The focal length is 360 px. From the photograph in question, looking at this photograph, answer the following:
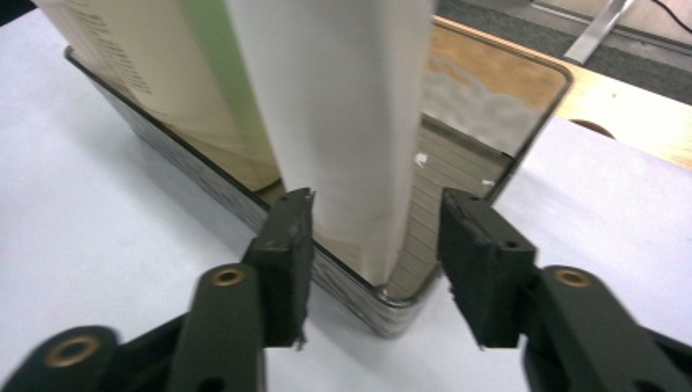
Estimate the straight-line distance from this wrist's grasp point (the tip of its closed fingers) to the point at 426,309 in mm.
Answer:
107

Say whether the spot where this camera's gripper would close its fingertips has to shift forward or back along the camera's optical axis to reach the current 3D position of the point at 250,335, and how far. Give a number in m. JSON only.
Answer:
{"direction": "back", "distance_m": 0.057}

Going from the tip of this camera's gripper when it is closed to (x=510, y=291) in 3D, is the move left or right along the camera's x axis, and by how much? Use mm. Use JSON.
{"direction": "right", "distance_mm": 25}

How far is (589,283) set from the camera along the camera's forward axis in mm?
66

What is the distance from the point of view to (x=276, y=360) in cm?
18.8

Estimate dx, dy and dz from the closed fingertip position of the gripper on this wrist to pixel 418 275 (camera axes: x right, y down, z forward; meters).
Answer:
(0.034, 0.040, 0.093)

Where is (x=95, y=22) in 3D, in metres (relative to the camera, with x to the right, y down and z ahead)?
(-0.097, -0.067, 0.136)

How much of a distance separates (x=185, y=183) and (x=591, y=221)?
0.269m

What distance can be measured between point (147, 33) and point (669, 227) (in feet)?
0.952

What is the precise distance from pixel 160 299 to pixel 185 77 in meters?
0.133

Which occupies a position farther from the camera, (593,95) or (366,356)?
(593,95)

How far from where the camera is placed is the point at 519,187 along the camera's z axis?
23.1 centimetres

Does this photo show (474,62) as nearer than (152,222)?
Yes

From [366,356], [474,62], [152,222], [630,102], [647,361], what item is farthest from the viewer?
[630,102]

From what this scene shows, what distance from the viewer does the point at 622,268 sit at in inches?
7.79

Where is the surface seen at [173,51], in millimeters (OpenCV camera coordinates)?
(-71, -59, 145)

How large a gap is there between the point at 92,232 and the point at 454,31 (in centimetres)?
26.7

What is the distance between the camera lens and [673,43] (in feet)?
3.861

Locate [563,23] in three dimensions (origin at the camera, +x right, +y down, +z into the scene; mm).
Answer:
(806, -633, 1298)

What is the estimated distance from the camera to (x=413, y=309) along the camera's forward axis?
0.131 m

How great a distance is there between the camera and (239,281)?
0.069 metres

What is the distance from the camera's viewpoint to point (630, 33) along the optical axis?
1.219 m

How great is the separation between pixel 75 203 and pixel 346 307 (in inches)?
8.30

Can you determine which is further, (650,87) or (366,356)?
(650,87)

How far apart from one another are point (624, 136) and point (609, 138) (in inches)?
1.43

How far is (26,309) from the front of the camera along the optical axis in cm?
21.5

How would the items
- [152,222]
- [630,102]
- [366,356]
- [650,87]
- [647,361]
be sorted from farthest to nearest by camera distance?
[650,87]
[630,102]
[152,222]
[366,356]
[647,361]
